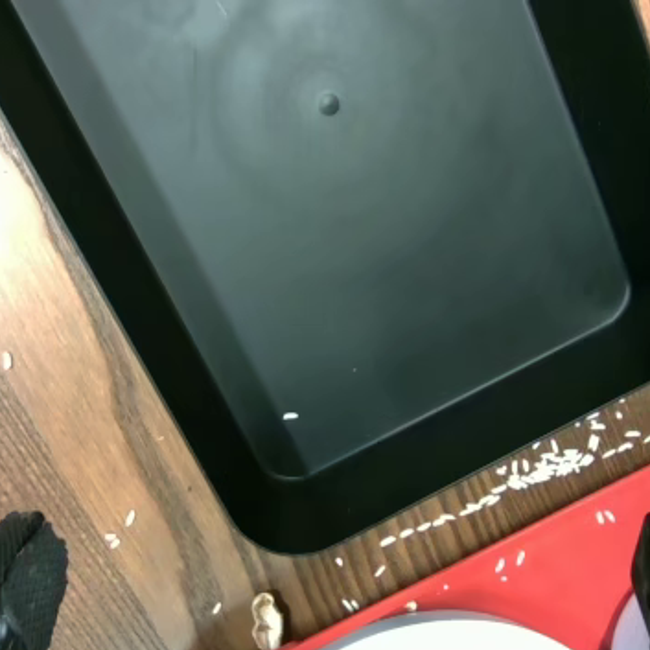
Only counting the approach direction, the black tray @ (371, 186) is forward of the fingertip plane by 15 centimeters.
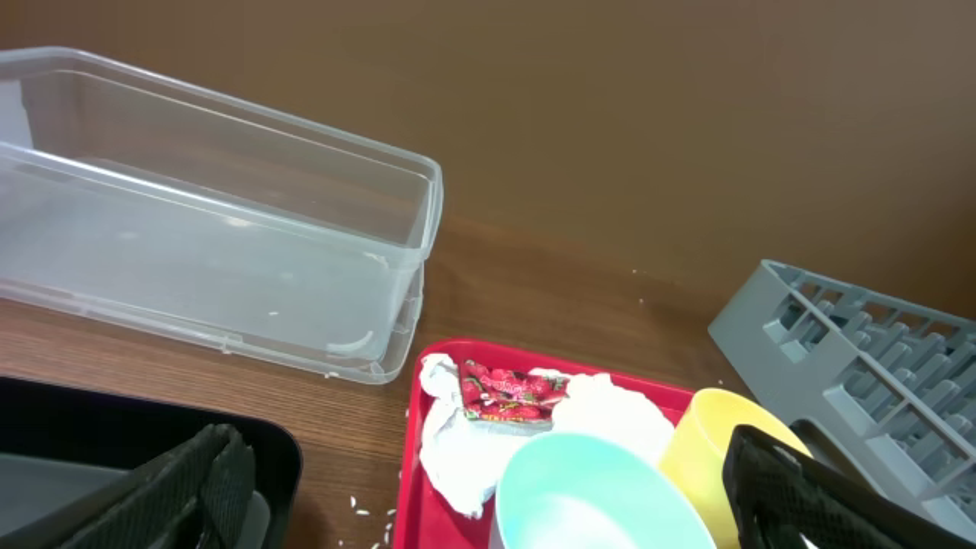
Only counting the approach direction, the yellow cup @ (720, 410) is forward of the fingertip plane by 17 centimeters.
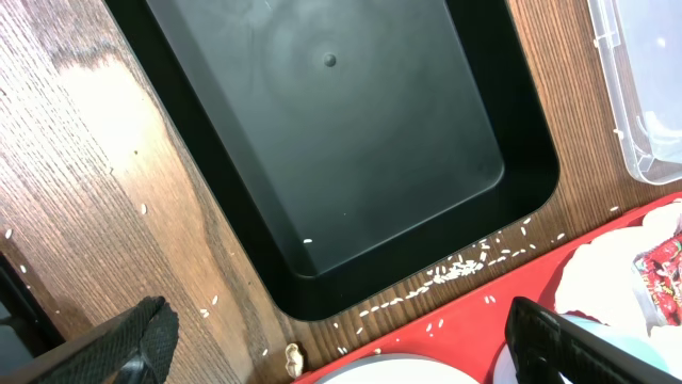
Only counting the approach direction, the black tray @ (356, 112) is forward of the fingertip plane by 15 centimeters.
